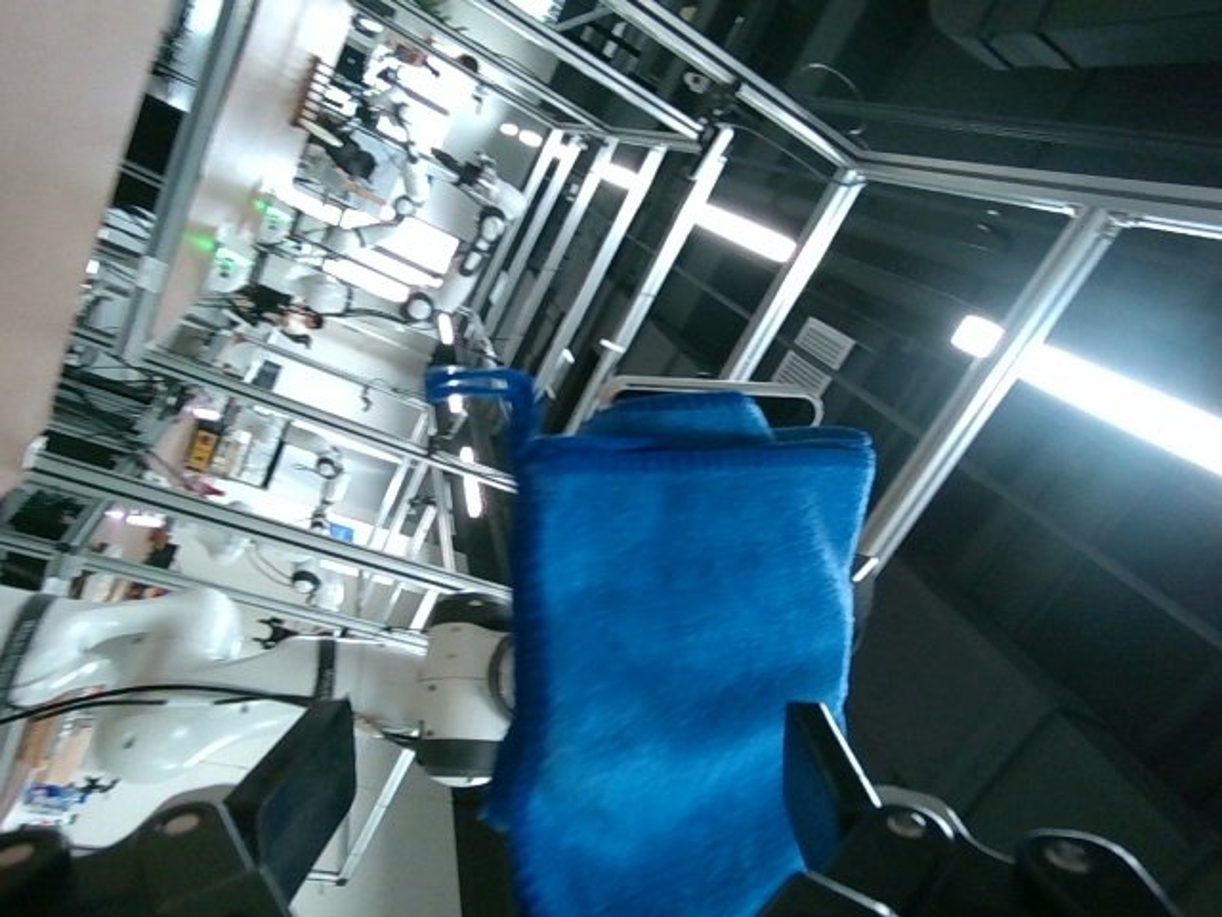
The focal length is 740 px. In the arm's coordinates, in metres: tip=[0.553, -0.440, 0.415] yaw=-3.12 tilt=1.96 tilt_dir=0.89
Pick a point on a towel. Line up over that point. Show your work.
Towel: at (669, 652)
Where the gripper would land: (570, 746)
Error right in the picture: about 0.014 m
Error up in the picture: about -0.021 m (as if seen from straight overhead; perspective puts the point's pixel above the landing spot)
Picture right, in the arm's axes = (cos(yaw), sin(yaw)) = (cos(-3.12), sin(-3.12)) = (-1.000, -0.022)
Picture up, in the arm's axes = (-sin(yaw), cos(yaw)) = (0.022, -1.000)
Move = error right * picture right + error up * picture up = 0.014 * (-1.000, -0.022) + (-0.021) * (0.022, -1.000) = (-0.014, 0.021) m
New position = tip + move = (0.553, -0.440) + (-0.014, 0.021) = (0.539, -0.419) m
Distance to move = sqrt((-0.014)^2 + 0.021^2) = 0.025 m
Lined up before moving (within 0.02 m)? 0.025 >= 0.02, so no
